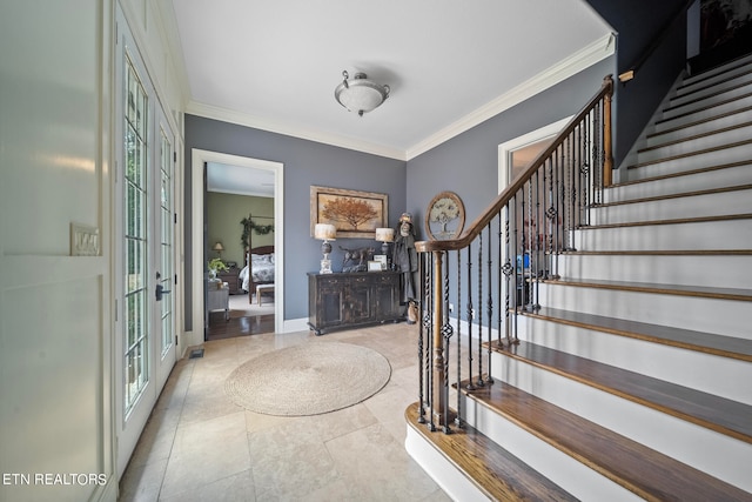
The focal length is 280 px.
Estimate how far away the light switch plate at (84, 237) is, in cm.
100.0
